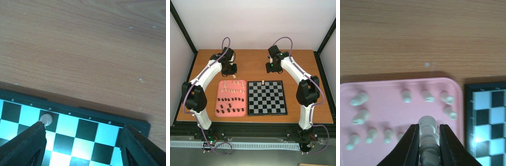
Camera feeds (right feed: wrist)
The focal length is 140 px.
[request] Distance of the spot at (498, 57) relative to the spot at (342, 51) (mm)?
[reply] 278 millimetres
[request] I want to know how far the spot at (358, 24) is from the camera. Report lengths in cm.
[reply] 21.8 centimetres
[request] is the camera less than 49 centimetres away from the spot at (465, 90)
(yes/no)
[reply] yes
